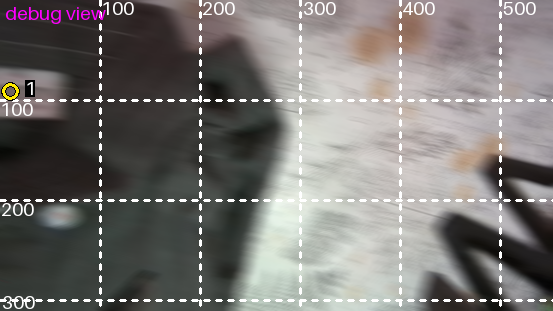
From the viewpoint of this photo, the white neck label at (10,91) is 12.9 centimetres away.
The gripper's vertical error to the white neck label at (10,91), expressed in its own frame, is 4.4 centimetres up.
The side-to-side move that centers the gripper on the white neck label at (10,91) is 13.1 centimetres left.
